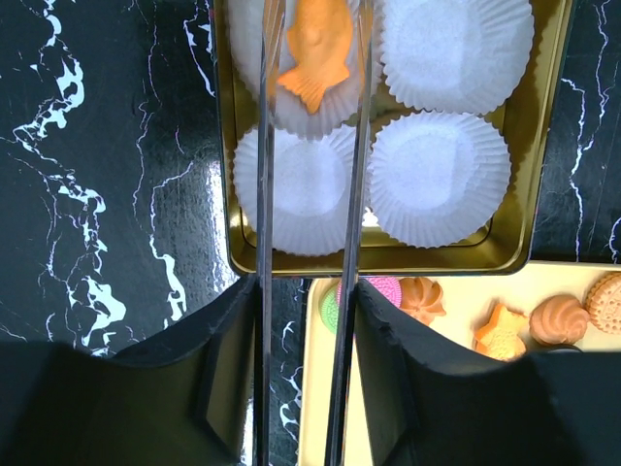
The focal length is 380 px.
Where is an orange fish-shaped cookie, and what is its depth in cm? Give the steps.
Position in the image: (320, 34)
Endpoints: (290, 49), (345, 60)
Size in pixels = √((345 - 290)² + (60 - 49)²) = 56 px
Actual size ≈ 3.1 cm
Depth = focal length · actual size / size in pixels = 380 · 3.1 / 56 = 21.0 cm
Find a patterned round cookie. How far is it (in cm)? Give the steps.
Position in the image: (604, 295)
Endpoints: (603, 277), (603, 331)
Size in pixels = 331 - 277 = 54 px
Actual size ≈ 4.0 cm
Depth = focal length · actual size / size in pixels = 380 · 4.0 / 54 = 28.1 cm
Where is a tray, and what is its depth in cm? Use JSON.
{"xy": [497, 249], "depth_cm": 23.2}
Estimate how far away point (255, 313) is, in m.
0.141
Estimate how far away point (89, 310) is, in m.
0.276
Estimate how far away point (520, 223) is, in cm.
21.4
